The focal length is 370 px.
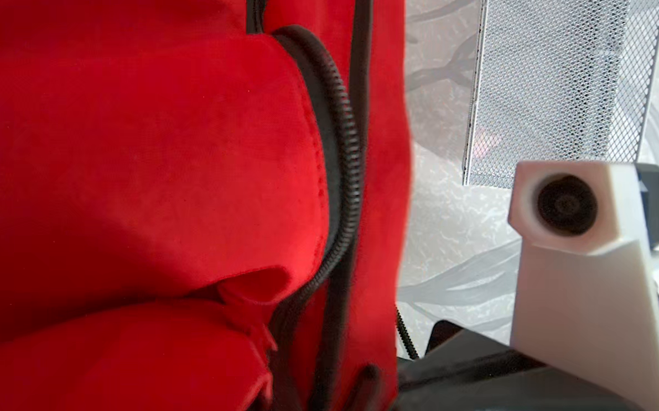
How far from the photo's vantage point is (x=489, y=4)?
0.591 m

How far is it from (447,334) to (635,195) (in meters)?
0.083

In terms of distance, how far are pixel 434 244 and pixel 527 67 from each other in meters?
0.302

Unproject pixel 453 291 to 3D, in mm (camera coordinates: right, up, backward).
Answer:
(206, -135, -723)

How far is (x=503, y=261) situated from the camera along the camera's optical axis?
27.29 inches

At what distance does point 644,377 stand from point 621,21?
57.4cm

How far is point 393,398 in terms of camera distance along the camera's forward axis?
0.114 metres

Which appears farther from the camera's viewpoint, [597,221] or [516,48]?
[516,48]

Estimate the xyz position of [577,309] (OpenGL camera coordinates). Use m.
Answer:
(0.086, -0.033, -0.159)

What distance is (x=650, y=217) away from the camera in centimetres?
15.3

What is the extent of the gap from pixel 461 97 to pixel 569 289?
1.771 ft

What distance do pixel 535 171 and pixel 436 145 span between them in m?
0.523

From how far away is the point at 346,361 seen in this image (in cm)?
11.3

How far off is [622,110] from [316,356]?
634 millimetres

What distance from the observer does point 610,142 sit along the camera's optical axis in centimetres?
59.4

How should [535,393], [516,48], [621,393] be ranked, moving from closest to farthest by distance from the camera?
[535,393], [621,393], [516,48]

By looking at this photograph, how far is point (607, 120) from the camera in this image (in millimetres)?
588

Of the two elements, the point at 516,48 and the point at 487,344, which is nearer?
the point at 487,344

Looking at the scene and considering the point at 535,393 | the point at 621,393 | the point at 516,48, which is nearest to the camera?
the point at 535,393

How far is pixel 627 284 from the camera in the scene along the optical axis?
0.149 meters

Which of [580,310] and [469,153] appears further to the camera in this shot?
[469,153]

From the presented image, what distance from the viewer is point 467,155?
60.8 centimetres

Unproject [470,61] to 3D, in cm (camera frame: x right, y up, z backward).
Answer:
(22.0, 22.1, -63.3)
